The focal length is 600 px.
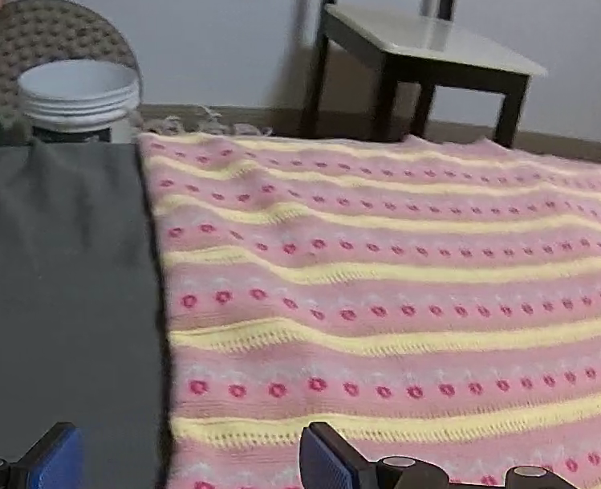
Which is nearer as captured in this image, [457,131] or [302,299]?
[302,299]

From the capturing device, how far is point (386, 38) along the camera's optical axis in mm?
1162

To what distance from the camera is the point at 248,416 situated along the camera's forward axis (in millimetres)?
225

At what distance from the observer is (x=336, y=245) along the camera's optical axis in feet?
1.087

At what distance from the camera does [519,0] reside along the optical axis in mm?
1671

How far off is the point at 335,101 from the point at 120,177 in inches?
51.37

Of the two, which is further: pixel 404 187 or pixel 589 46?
pixel 589 46

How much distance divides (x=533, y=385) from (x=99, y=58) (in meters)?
1.383

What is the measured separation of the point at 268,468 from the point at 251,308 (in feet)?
0.262

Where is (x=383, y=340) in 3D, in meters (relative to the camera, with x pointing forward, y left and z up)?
(0.277, -0.039, -0.043)

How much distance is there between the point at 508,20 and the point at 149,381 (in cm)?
177.3

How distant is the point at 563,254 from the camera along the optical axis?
1.216 ft

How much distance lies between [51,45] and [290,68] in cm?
62.4

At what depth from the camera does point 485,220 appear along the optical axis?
0.392 m

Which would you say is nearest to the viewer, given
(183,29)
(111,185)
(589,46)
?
(111,185)

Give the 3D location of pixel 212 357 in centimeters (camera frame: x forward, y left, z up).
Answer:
(24.7, 3.6, -4.6)

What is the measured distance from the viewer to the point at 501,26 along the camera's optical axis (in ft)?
5.592

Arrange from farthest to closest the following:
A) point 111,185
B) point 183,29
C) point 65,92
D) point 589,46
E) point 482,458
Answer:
point 589,46, point 183,29, point 65,92, point 111,185, point 482,458

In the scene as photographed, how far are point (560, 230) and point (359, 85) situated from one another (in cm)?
128.5

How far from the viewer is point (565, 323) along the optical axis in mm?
314

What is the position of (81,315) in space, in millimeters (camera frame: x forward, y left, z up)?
(260, 97, -31)

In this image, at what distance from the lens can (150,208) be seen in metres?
0.343

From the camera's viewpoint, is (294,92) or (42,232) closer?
(42,232)
